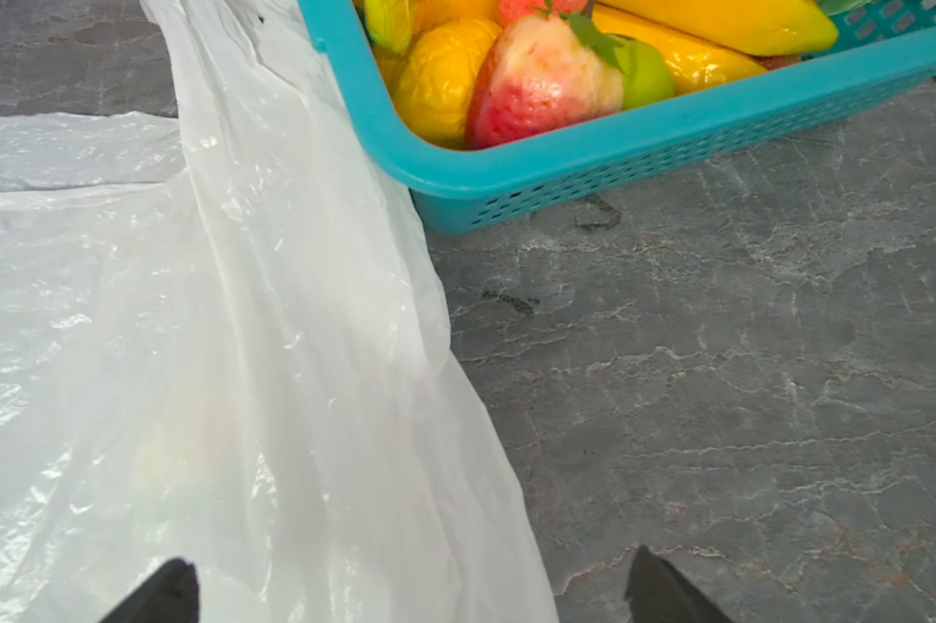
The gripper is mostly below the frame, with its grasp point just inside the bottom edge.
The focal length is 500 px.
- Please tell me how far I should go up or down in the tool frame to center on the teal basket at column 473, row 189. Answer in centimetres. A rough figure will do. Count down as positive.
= -5
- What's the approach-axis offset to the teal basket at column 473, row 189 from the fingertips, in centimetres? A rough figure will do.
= 8
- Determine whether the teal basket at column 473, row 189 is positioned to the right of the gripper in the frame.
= yes
